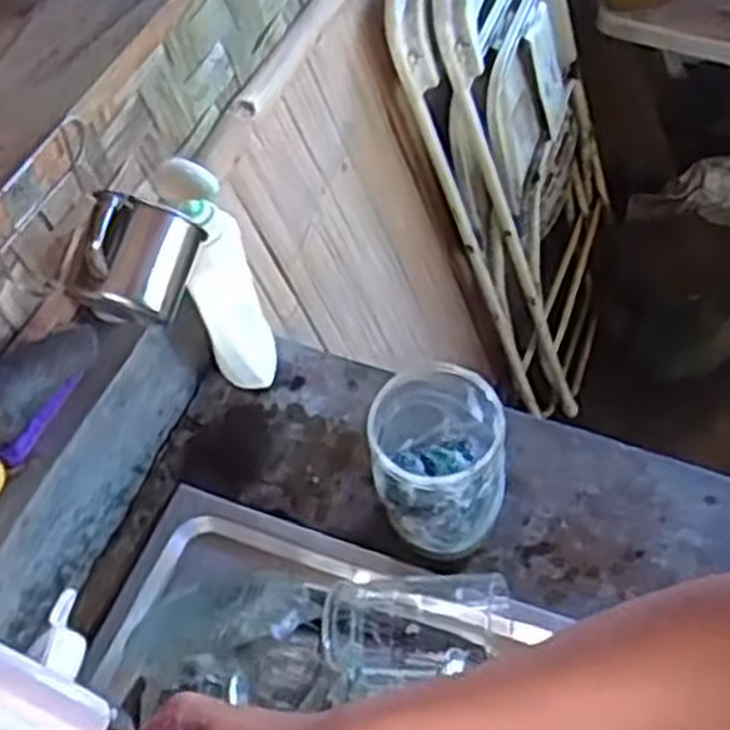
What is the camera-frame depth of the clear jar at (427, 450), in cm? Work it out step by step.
Edges: (438, 363), (439, 561)
Actual size parallel to the image plane ≈ 15.5 cm
Apparent size = √((439 − 438)² + (561 − 363)²) = 198 px
Focal length ≈ 930 px
Depth = focal length × actual size / apparent size = 930 × 15.5 / 198 = 72.8 cm
